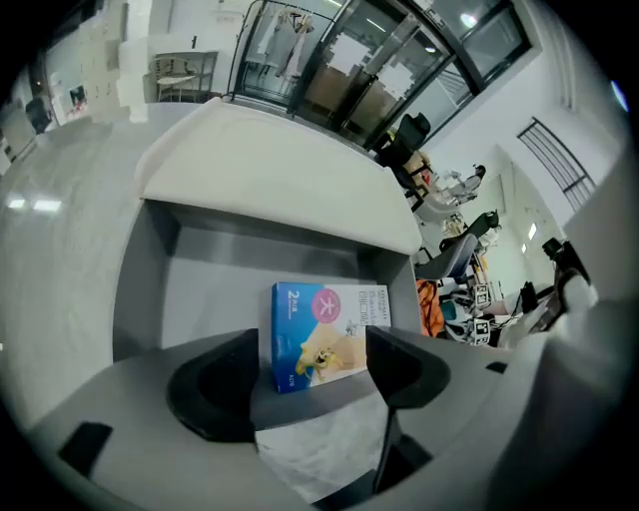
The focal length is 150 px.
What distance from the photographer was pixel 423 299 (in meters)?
0.647

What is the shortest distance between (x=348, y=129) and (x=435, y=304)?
294.4 cm

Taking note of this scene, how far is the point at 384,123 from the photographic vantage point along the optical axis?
201.7cm

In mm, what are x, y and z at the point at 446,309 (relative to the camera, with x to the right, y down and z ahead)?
(1718, 711, 1558)

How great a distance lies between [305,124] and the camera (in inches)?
76.69

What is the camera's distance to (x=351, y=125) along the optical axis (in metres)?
2.115

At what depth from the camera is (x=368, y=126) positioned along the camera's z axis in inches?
82.95

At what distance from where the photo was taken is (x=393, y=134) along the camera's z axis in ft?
7.116

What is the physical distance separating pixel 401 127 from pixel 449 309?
2331mm

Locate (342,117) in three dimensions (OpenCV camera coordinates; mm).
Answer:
(454, -2350, 1996)

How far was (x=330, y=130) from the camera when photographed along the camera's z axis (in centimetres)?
221.0

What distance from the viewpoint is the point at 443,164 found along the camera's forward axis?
2.394 meters
